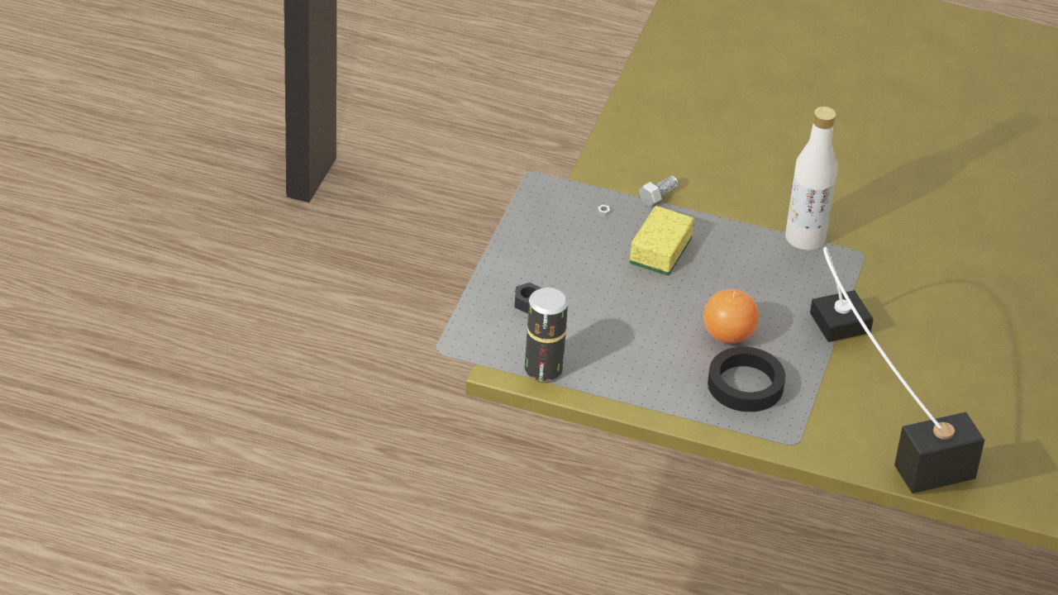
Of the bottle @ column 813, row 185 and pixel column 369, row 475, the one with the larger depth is pixel column 369, row 475.
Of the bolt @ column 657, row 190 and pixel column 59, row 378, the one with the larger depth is pixel column 59, row 378.
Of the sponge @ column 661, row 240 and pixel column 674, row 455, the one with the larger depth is pixel column 674, row 455.
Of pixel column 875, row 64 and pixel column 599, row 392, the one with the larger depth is pixel column 875, row 64.
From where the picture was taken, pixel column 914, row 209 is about 407 centimeters away.
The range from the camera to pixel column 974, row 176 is 414 centimeters.
